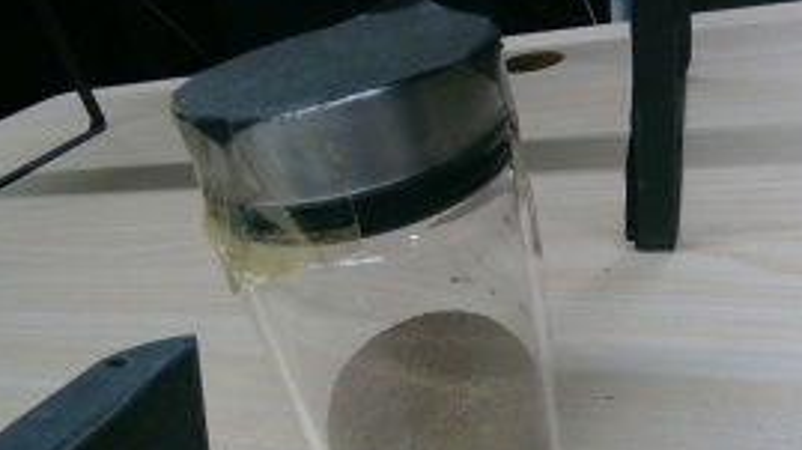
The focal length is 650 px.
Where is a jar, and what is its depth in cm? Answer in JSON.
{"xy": [374, 230], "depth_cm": 9.5}
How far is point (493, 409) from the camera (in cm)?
12.4
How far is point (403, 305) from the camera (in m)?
0.104
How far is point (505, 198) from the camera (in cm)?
10.8
